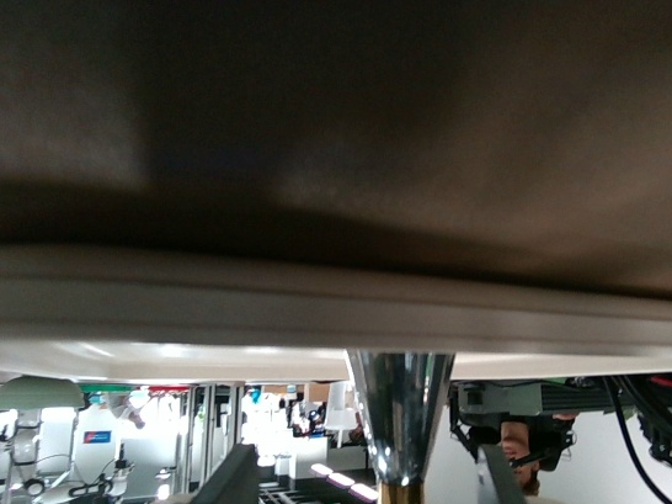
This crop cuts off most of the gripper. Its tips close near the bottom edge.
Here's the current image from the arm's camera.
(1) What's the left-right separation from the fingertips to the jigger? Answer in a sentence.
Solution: Seen from the wrist camera, the jigger is offset from the fingertips by 1.1 cm to the right.
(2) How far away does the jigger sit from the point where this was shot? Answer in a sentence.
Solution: The distance between the lens and the jigger is 12.2 cm.
